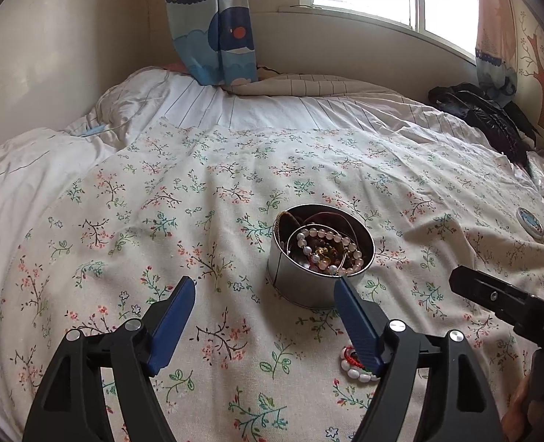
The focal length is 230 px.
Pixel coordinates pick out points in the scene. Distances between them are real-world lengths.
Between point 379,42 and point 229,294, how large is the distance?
1.222 meters

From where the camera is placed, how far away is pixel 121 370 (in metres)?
0.045

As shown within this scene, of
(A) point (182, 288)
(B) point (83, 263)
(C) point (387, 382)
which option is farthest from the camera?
(B) point (83, 263)

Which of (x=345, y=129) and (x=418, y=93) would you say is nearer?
(x=345, y=129)

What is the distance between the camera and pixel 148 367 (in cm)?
5.4

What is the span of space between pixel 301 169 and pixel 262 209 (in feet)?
0.371

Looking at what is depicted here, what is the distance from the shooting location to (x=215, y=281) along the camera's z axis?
213 millimetres

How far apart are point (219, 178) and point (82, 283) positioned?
0.812ft

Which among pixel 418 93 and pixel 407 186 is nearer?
pixel 407 186

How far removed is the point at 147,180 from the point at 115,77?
718 millimetres

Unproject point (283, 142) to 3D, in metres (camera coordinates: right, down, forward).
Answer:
(0.025, -0.161, 0.450)

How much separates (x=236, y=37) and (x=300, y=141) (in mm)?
632

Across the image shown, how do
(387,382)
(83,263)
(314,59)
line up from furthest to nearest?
1. (314,59)
2. (83,263)
3. (387,382)

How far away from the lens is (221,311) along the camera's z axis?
7.28 inches

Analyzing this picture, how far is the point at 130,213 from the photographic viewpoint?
278mm

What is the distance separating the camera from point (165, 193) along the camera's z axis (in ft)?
0.947

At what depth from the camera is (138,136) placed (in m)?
0.441

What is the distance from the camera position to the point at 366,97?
0.728 metres

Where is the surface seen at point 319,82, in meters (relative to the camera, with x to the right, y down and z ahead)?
(0.193, -0.544, 0.764)

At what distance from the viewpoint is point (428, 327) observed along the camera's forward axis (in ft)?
0.542

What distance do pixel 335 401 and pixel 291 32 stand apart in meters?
1.183

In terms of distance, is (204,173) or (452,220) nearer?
(452,220)

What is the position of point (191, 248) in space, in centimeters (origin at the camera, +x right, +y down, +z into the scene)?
(-9.2, 3.1, 25.0)
